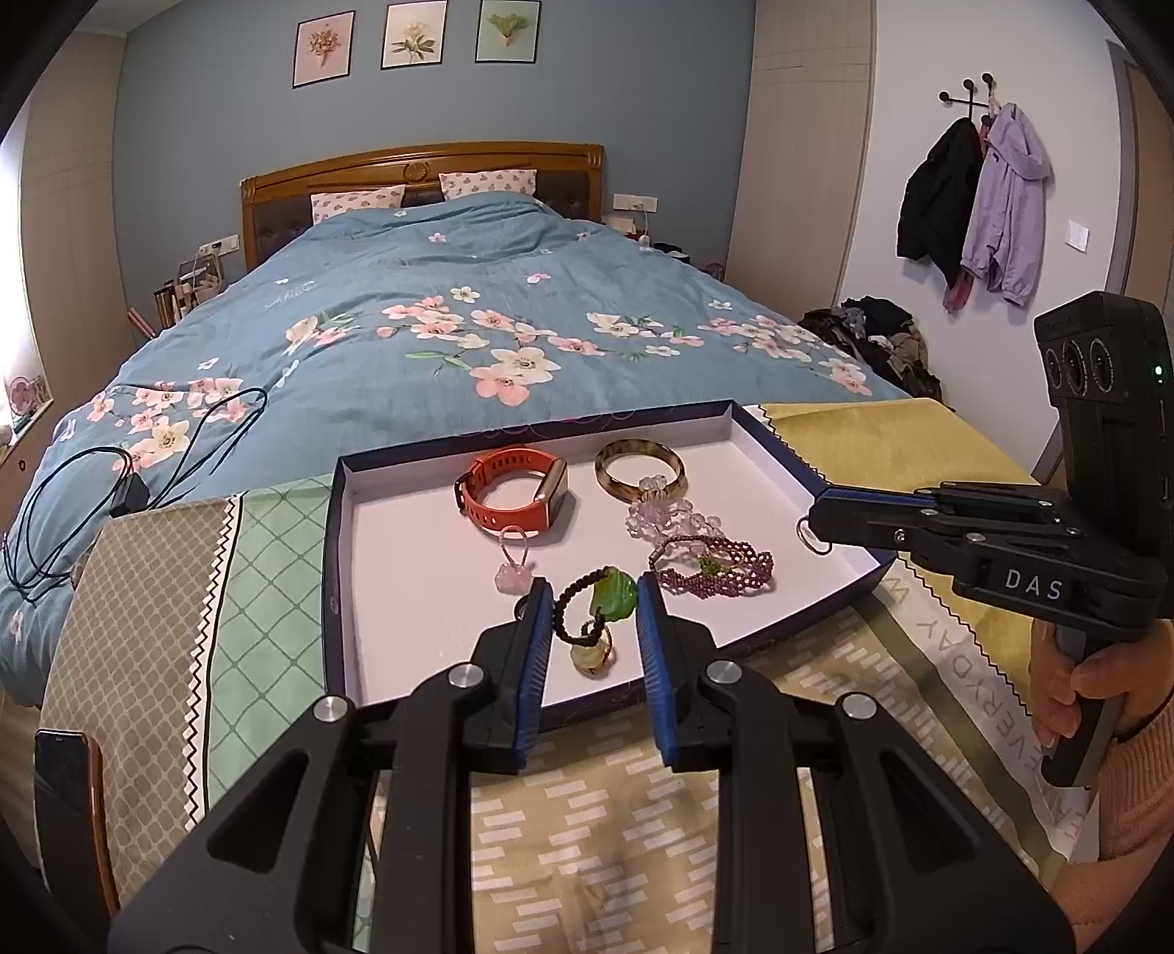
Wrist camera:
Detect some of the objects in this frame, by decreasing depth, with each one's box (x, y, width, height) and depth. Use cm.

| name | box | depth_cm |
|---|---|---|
| bed | [0, 142, 901, 562] | 73.1 |
| brown bangle | [595, 439, 93, 64] | 28.8 |
| orange smartwatch | [454, 446, 113, 87] | 25.2 |
| pink pendant | [495, 563, 38, 33] | 22.6 |
| shallow white box | [324, 402, 569, 323] | 22.0 |
| green jade pendant | [590, 567, 47, 56] | 12.3 |

